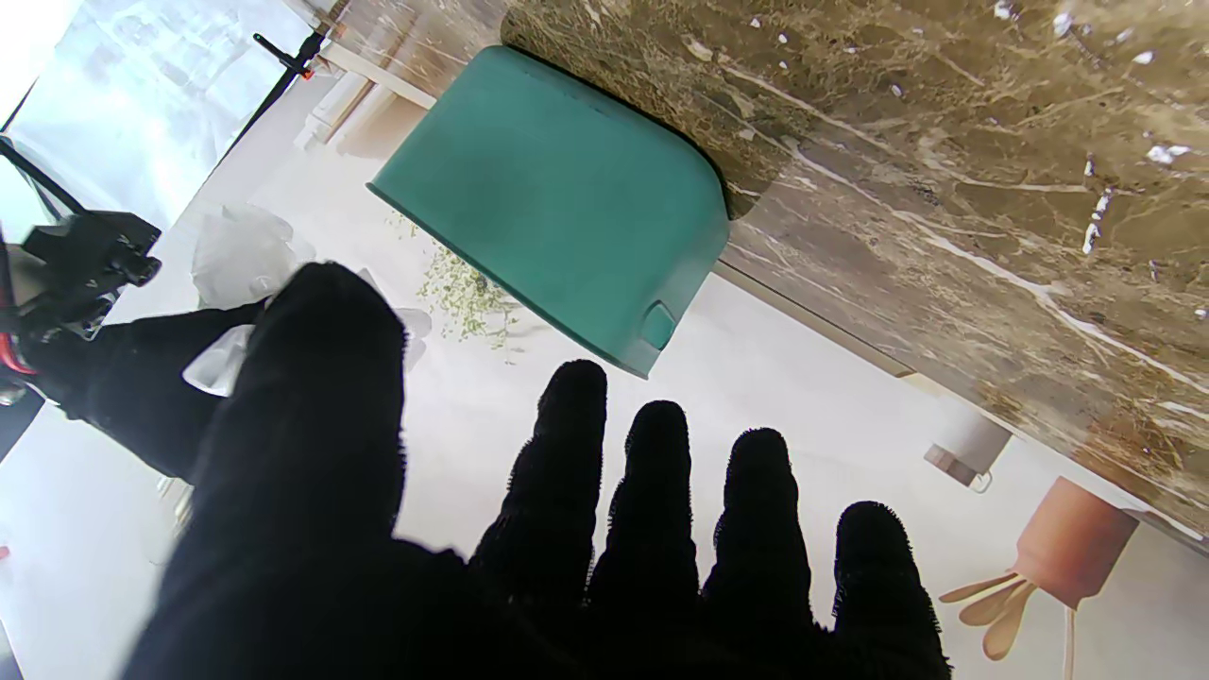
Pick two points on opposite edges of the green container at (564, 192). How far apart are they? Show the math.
Actual span ≈ 14.5 cm
Opposite edges: (502, 287), (630, 108)
Span in the image = sqrt((630 - 502)^2 + (287 - 108)^2) = 220 px
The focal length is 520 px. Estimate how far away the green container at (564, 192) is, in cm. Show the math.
Distance from the camera = focal length * actual span / span in the image = 520 * 14.5 / 220 = 34.3 cm
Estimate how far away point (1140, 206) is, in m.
0.17
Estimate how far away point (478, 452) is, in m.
0.70
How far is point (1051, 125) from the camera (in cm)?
16.1
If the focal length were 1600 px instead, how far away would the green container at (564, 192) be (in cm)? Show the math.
Distance from the camera = focal length * actual span / span in the image = 1600 * 14.5 / 220 = 105.5 cm
